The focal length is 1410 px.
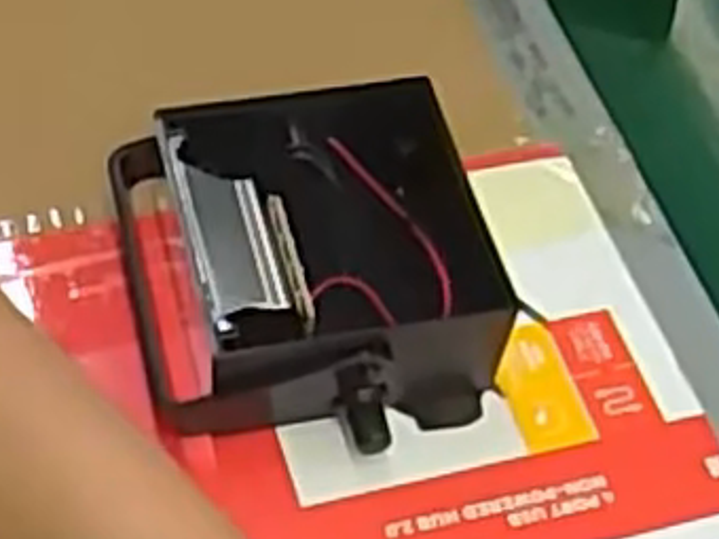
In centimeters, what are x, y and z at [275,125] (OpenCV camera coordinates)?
(-2.4, -4.1, 40.2)

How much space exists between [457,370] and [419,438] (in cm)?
2.2

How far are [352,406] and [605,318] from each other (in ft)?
0.293

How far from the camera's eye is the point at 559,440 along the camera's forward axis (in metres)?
0.390

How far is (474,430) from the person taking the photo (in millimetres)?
388

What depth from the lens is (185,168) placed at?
392mm

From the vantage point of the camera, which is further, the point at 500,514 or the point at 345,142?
the point at 345,142

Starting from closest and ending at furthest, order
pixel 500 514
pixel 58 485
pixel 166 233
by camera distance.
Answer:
pixel 58 485
pixel 500 514
pixel 166 233

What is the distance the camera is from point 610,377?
0.404 m

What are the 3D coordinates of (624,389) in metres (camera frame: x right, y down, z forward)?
(0.075, 0.034, 0.401)

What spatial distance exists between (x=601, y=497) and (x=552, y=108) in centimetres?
14.8

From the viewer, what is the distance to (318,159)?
0.404 meters

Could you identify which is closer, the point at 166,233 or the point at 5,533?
the point at 5,533

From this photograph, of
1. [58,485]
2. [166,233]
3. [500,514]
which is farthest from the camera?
[166,233]

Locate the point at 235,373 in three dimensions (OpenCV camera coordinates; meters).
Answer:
(-0.031, 0.026, 0.355)

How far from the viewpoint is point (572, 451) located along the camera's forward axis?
387 mm

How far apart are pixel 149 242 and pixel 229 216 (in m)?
0.036

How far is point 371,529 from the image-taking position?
0.367 metres

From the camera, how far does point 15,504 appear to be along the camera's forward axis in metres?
0.247

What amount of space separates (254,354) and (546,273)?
11.1 centimetres

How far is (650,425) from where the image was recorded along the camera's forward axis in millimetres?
396

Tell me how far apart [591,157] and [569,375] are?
9.3cm
